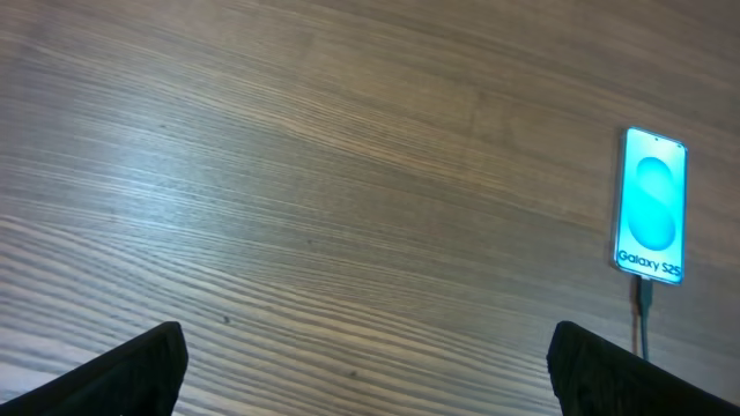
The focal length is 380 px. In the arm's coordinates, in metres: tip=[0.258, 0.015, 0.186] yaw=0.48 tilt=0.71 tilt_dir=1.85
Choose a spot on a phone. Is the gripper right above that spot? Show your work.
Phone: at (651, 217)
Spot straight below the gripper: (324, 312)
Error right in the picture ≈ 0.304 m
Error up in the picture ≈ 0.089 m
Picture right, in the arm's axes = (cos(yaw), sin(yaw)) = (cos(0.48), sin(0.48)) = (0.887, 0.462)
Picture up, in the arm's axes = (-sin(yaw), cos(yaw)) = (-0.462, 0.887)
Move = error right · picture right + error up · picture up = 0.304 · (0.887, 0.462) + 0.089 · (-0.462, 0.887) = (0.229, 0.219) m
Target = tip + move = (0.258, 0.015) + (0.229, 0.219) = (0.487, 0.234) m
Length of the move = √(0.229² + 0.219²) = 0.317 m
Lined up (within 0.02 m)? 0.317 ≥ 0.02, so no
